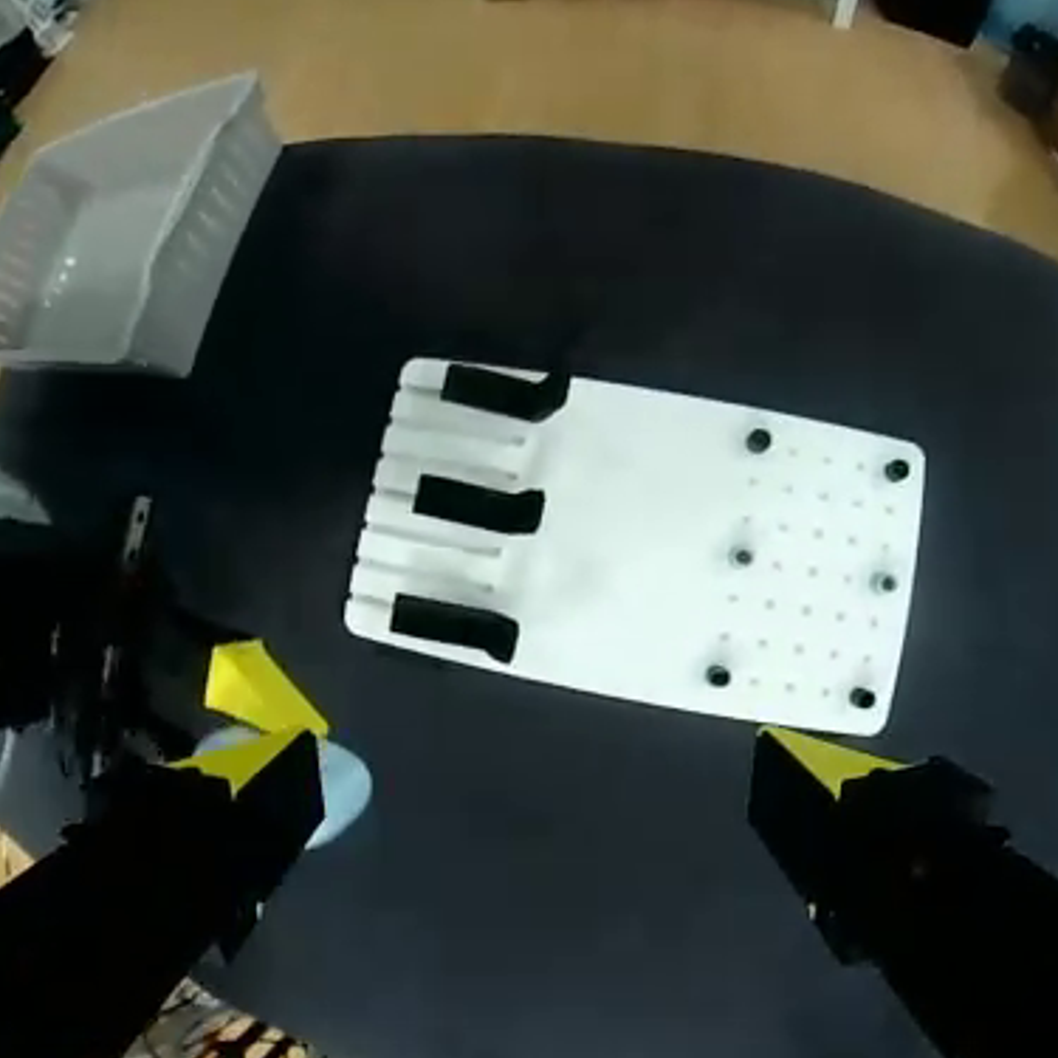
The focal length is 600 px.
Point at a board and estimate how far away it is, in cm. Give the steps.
Pixel: (655, 531)
Opposite edges: (611, 695), (666, 393)
Size in the image = √((666 - 611)² + (695 - 393)²) = 307 px
True size ≈ 15.9 cm
Distance = focal length × true size / size in the image = 600 × 15.9 / 307 = 31.1 cm
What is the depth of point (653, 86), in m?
1.175
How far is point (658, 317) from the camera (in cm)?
31.7
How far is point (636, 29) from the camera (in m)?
1.207
